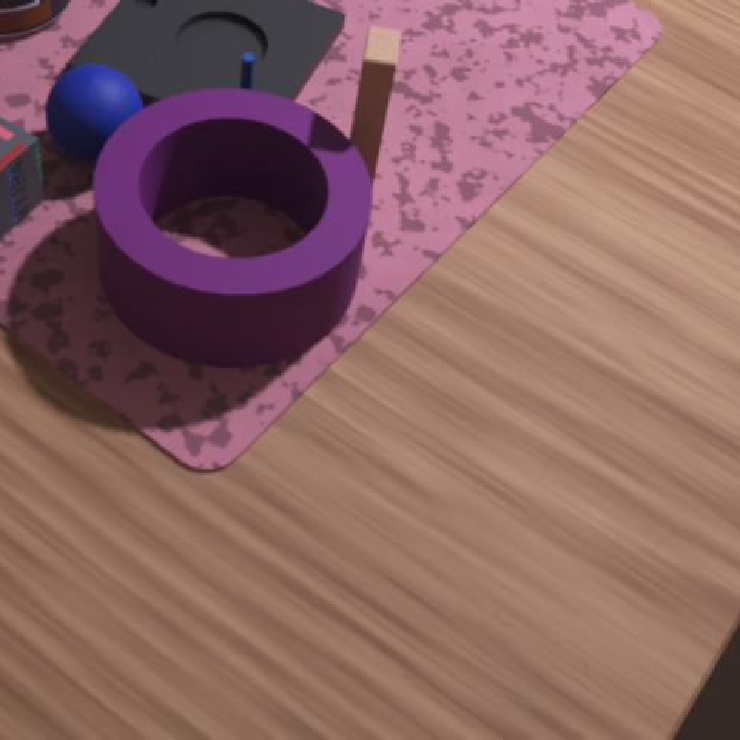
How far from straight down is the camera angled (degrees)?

36°

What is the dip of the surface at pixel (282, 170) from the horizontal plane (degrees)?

90°

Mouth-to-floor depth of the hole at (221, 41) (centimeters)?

0.5 centimetres

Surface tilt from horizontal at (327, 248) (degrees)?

0°

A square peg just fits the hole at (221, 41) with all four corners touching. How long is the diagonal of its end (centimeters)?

4.5 centimetres

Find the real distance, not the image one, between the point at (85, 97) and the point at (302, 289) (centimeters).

13.6 centimetres

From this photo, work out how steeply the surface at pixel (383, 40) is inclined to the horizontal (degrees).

0°

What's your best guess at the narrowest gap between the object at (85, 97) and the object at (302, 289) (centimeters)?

1.1 centimetres

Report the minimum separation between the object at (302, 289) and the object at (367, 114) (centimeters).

0.7 centimetres

